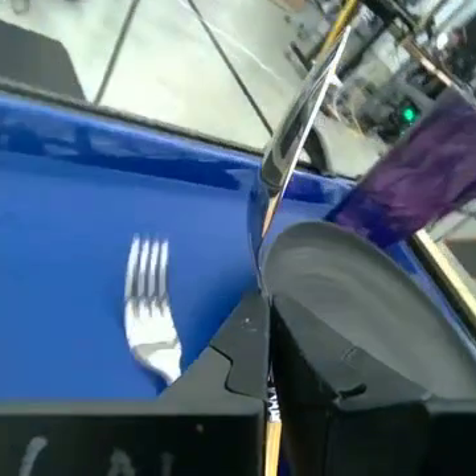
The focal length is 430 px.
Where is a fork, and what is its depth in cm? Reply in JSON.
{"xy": [150, 325], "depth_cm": 21.4}
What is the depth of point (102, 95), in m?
2.008
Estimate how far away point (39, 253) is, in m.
0.206
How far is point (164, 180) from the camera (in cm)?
30.5
